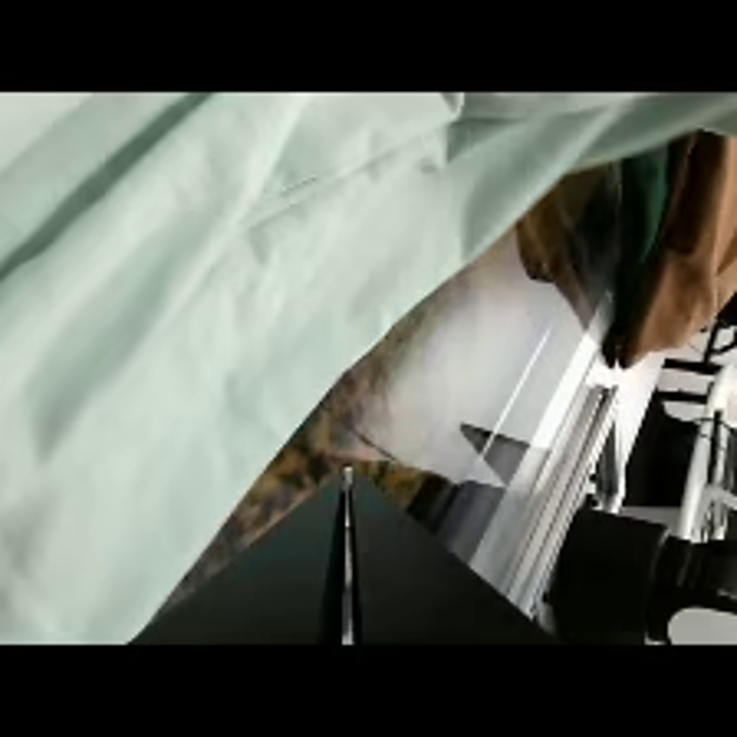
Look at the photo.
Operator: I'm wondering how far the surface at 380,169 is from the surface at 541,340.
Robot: Approximately 28.1 centimetres.
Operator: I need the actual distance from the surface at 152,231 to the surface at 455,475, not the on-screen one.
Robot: Approximately 30.4 centimetres.
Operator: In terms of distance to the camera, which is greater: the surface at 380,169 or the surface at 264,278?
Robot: The surface at 380,169.
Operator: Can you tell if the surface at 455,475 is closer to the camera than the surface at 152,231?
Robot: No.
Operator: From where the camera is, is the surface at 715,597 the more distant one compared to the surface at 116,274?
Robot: Yes.
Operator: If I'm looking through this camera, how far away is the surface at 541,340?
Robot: Approximately 58.5 centimetres.
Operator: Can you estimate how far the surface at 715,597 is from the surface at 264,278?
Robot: Approximately 46.9 centimetres.
